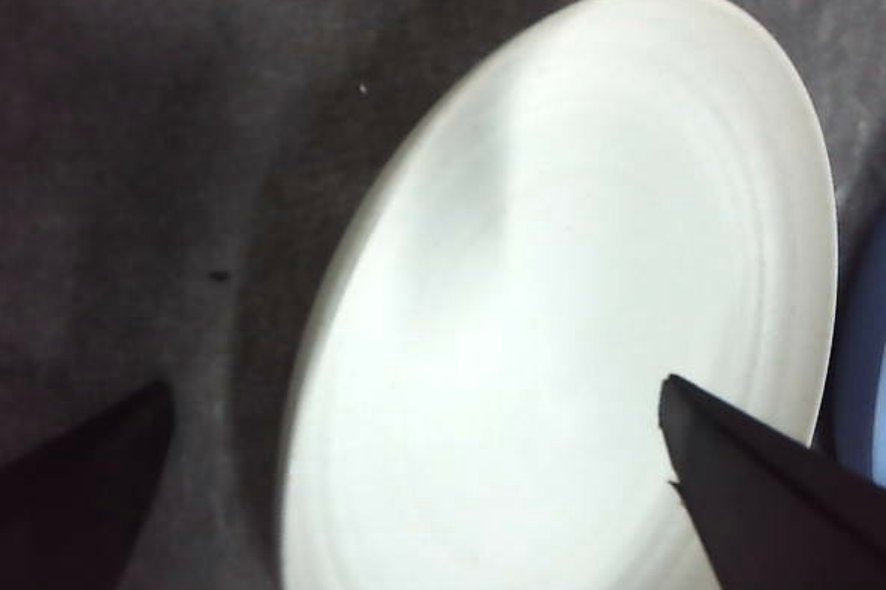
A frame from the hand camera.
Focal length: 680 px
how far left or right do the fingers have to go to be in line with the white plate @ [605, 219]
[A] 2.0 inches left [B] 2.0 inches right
[B]
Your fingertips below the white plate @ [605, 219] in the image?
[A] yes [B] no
[A]
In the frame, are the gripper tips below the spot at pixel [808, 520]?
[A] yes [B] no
[B]
